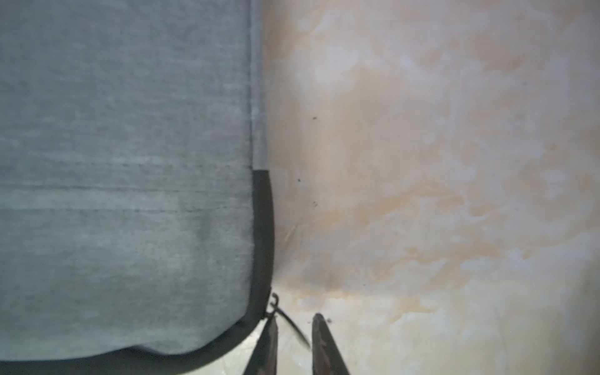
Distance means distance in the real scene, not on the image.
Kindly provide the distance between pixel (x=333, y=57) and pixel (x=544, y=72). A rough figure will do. 0.10 metres
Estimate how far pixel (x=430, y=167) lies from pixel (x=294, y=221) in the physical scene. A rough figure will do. 0.07 metres
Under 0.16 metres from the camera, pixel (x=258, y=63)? yes
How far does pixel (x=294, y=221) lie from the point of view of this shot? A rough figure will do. 0.11 metres
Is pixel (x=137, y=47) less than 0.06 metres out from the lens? no
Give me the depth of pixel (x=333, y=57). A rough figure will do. 0.10 metres
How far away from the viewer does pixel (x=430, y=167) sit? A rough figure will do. 0.11 metres
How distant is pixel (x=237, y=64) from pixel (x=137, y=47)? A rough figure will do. 0.04 metres
